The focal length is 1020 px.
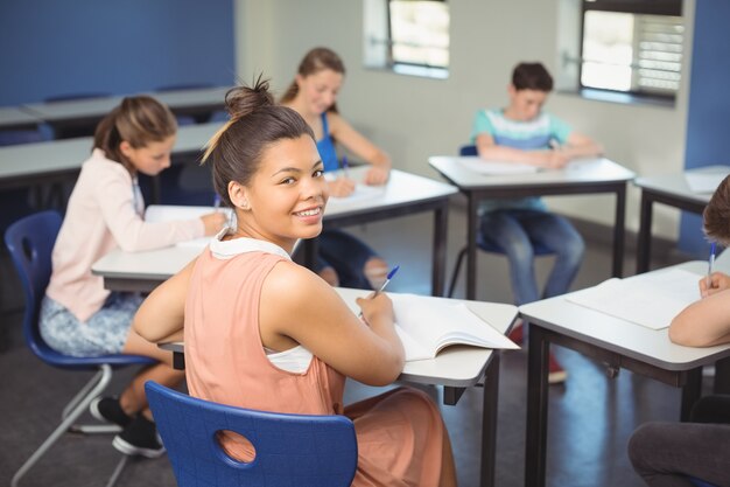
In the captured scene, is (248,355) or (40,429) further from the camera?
(40,429)

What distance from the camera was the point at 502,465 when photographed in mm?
3203

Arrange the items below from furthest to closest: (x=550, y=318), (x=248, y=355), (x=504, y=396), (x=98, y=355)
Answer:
(x=504, y=396)
(x=98, y=355)
(x=550, y=318)
(x=248, y=355)

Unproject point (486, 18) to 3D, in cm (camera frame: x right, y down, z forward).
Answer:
(74, -137, 620)

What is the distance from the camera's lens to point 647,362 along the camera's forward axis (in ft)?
7.39

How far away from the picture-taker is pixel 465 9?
250 inches

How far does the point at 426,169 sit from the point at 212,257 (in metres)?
4.92

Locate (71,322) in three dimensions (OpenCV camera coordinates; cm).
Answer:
(-88, 24, 307)

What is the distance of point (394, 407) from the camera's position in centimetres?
225

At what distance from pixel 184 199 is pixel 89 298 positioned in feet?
8.39

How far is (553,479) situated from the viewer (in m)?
3.12

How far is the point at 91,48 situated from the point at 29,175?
3347 mm

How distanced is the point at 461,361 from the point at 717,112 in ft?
10.5

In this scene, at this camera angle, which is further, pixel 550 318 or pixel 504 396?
pixel 504 396

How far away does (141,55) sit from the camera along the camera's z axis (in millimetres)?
7816

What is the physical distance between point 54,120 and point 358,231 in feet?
6.16

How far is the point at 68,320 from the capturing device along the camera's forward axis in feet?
10.1

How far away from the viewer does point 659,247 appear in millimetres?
5375

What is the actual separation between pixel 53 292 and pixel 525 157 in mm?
2041

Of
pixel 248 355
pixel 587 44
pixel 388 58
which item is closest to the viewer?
pixel 248 355

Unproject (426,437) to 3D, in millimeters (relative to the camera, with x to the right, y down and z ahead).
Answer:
(132, 417, 2195)

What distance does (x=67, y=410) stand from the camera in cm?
351

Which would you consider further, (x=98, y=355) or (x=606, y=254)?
(x=606, y=254)
